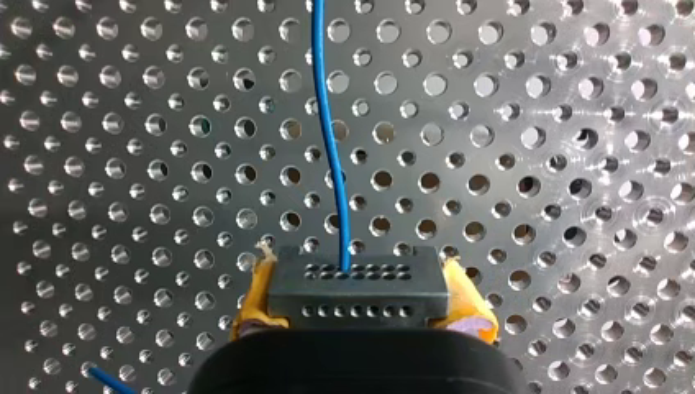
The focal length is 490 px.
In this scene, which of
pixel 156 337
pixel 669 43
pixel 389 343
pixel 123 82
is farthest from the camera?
pixel 156 337

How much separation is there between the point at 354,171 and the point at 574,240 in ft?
0.319

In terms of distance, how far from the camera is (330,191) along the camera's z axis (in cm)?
21.4

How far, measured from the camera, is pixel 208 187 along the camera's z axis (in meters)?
0.220

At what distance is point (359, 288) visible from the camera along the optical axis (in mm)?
113

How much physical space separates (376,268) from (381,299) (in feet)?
0.036

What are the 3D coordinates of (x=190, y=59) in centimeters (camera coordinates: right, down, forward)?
(-6.8, -6.4, 21.1)

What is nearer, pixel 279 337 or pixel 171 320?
pixel 279 337

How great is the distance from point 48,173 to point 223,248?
8.8 cm

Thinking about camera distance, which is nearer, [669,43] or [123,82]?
[669,43]

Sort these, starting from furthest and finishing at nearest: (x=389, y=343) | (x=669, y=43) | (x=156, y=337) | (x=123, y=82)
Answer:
(x=156, y=337) > (x=123, y=82) > (x=669, y=43) > (x=389, y=343)

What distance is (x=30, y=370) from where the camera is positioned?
249mm

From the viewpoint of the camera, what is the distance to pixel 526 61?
19.6 cm

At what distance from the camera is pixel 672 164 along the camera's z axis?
197 mm

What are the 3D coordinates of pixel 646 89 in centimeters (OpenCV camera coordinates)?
(11.6, -4.7, 19.3)

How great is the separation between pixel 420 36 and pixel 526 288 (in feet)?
0.376

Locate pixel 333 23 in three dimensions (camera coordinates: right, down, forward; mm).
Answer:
(-7, -76, 202)

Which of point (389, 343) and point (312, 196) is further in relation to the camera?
point (312, 196)

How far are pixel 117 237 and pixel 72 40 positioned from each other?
0.290ft

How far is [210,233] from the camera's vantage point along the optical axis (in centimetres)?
22.4

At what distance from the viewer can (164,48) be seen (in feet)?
0.693

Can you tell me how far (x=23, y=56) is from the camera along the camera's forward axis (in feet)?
0.718

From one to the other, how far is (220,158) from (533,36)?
0.139 meters
